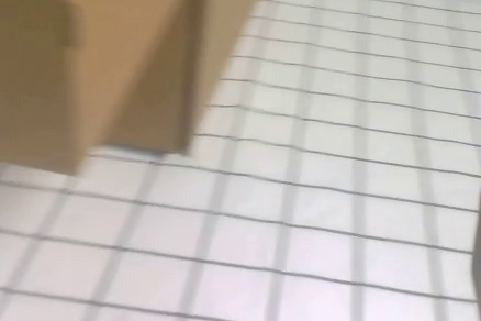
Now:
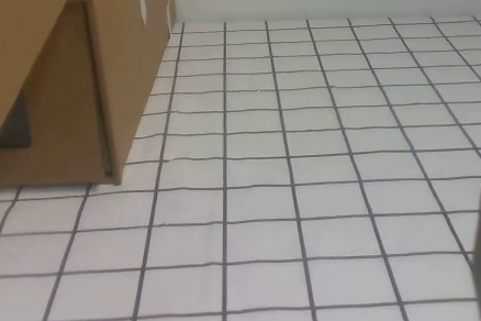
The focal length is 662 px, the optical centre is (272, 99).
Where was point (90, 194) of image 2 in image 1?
[157, 162]
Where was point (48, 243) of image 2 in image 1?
[110, 210]
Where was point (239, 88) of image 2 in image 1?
[323, 65]
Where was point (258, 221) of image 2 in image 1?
[318, 230]
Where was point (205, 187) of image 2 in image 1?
[271, 178]
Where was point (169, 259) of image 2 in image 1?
[224, 255]
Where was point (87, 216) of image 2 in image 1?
[151, 187]
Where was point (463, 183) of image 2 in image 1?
out of view
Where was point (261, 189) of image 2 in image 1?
[326, 192]
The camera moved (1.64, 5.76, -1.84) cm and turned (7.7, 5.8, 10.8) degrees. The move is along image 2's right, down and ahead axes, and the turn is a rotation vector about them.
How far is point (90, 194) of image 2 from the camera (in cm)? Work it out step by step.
In image 1: (157, 162)
Lens distortion: small
With the camera's turn undone = (157, 162) rotated by (-7.7, -5.8, -10.8) degrees = (106, 284)
Shift in y = 284 - 194 = 90 px
Pixels from centre = 284 - 99 = 185 px
Depth = (focal length × move down - pixels from centre × move ahead) / shift = (662 × 5.76 - 185 × (-1.84)) / 90 = (3813.12 - (-340.4)) / 90 = 4153.52 / 90 = 46.2 cm
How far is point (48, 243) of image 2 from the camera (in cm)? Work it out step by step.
In image 1: (110, 210)
Lens distortion: small
With the camera's turn undone = (110, 210) rotated by (-7.7, -5.8, -10.8) degrees = (64, 346)
Shift in y = 346 - 243 = 103 px
Pixels from centre = 346 - 99 = 247 px
Depth = (focal length × move down - pixels from centre × move ahead) / shift = (662 × 5.76 - 247 × (-1.84)) / 103 = (3813.12 - (-454.48)) / 103 = 4267.6 / 103 = 41.4 cm
